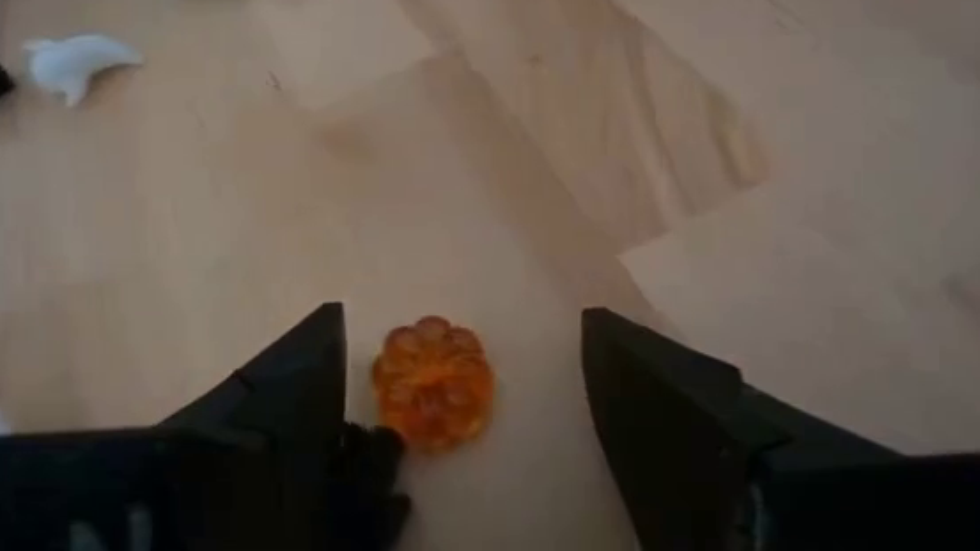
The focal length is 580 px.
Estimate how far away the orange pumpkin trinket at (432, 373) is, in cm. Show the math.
Physical span ≈ 2.5 cm
Edges: (424, 318), (444, 453)
Span in the image = √((444 - 424)² + (453 - 318)²) = 136 px
Depth = focal length · physical span / span in the image = 580 · 2.5 / 136 = 10.7 cm
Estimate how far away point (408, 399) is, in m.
0.106
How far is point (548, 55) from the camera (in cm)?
15.6
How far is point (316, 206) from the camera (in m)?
0.144
